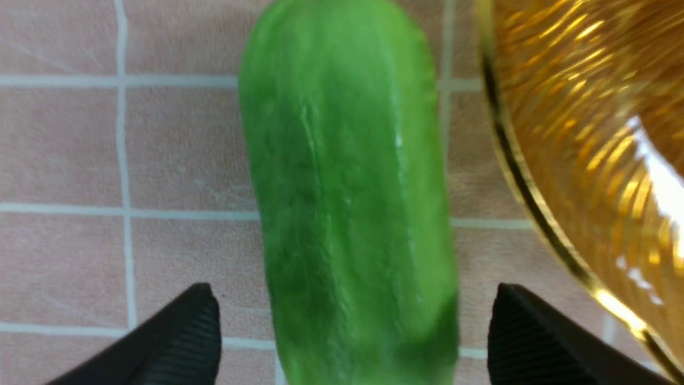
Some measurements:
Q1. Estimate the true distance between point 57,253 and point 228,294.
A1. 5.7 cm

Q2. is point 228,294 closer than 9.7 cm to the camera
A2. no

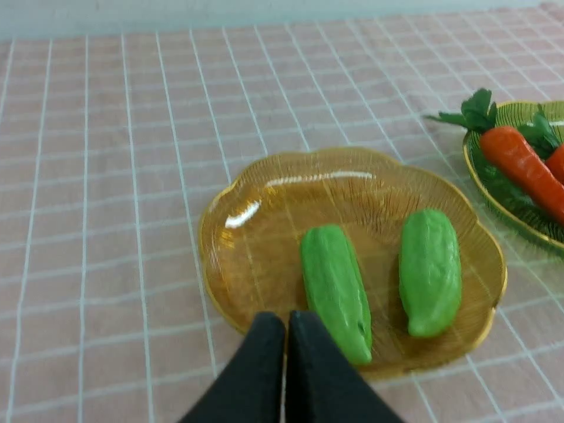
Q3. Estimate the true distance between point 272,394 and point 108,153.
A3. 52.9 cm

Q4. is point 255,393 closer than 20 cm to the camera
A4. yes

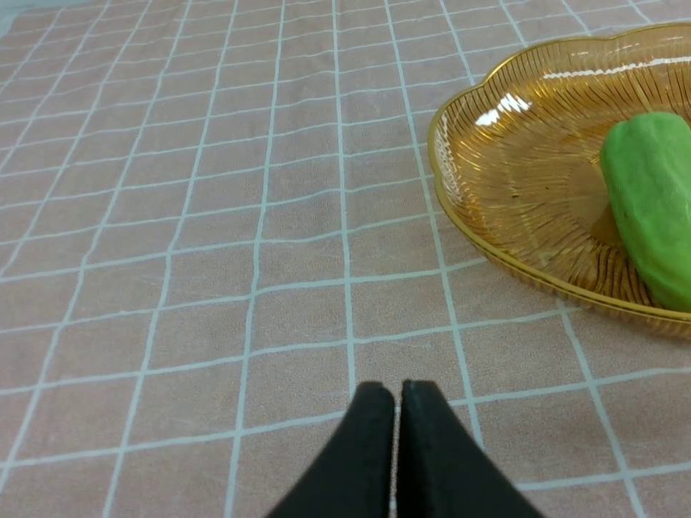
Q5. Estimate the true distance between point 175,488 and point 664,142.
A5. 24.8 cm

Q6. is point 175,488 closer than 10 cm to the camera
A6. no

